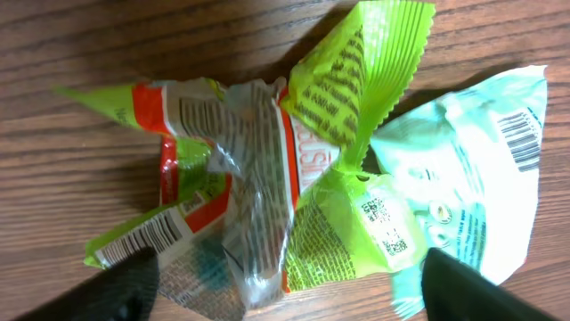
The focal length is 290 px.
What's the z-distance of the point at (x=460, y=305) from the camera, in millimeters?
Around 72 mm.
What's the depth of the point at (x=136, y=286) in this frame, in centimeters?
Roughly 7.9 cm.
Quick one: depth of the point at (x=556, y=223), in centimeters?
The camera is 19.9 cm from the point at (x=556, y=223).
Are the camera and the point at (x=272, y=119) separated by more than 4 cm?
yes
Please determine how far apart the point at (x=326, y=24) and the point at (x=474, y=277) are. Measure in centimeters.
Estimated: 9.7 cm.
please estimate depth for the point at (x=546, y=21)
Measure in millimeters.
The depth is 122 mm.
